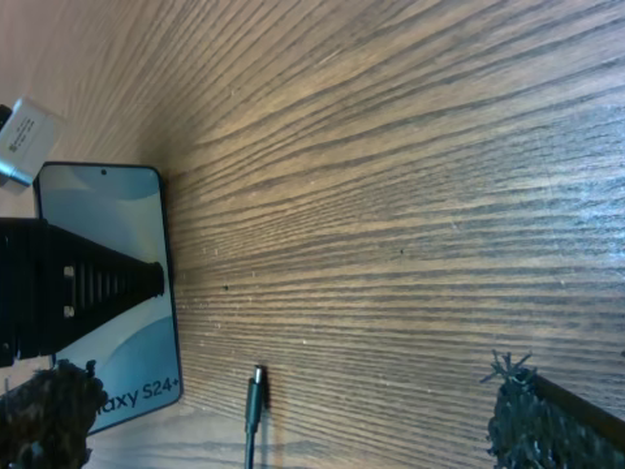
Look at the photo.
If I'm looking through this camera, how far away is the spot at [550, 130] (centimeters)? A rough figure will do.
12
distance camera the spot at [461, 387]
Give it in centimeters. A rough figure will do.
14
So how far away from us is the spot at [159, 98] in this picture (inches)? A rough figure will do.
11
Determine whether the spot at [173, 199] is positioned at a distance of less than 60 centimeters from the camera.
yep
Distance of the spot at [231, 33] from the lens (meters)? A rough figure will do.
0.22
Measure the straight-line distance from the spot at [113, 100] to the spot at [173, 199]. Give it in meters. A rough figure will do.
0.13
